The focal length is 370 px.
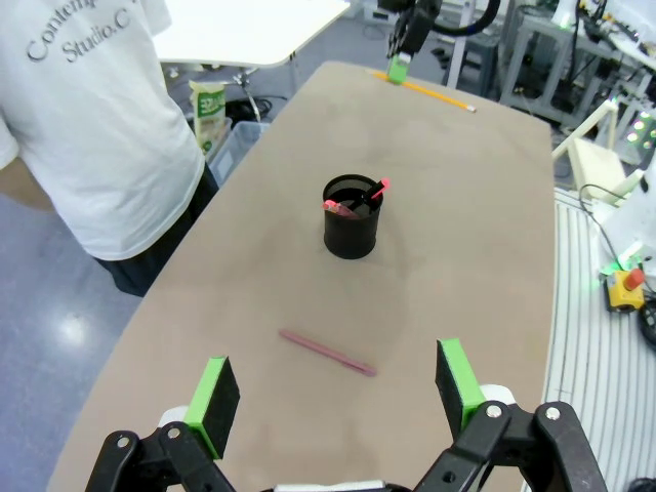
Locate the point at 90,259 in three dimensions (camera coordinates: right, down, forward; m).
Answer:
(-1.245, 0.030, 1.659)

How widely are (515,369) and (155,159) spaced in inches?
26.77

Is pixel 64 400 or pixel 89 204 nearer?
pixel 89 204

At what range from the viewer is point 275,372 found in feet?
1.535

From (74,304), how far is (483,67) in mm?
2867

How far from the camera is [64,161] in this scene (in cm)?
47.1

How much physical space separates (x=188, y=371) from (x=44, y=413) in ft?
4.784

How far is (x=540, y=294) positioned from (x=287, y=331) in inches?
15.69

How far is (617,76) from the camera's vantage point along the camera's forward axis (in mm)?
1729

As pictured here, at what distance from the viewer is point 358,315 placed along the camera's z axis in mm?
514

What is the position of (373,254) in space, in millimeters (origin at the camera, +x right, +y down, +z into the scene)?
(66, 1, 568)

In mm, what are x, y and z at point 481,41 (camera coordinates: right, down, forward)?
(1011, -1424, 2069)

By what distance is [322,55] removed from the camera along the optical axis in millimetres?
2704

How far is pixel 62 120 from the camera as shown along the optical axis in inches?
16.60

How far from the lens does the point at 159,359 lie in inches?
18.61

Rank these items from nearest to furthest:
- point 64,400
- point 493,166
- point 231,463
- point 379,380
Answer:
point 231,463
point 379,380
point 493,166
point 64,400

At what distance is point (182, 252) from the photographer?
56.7 centimetres

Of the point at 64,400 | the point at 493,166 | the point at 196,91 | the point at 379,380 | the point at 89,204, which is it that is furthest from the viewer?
the point at 196,91

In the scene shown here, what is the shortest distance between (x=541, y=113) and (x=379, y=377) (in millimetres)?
2422

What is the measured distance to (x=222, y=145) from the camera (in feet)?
6.159

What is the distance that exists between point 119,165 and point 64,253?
1592mm

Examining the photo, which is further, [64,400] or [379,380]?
[64,400]

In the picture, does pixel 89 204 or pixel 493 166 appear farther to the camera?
pixel 493 166
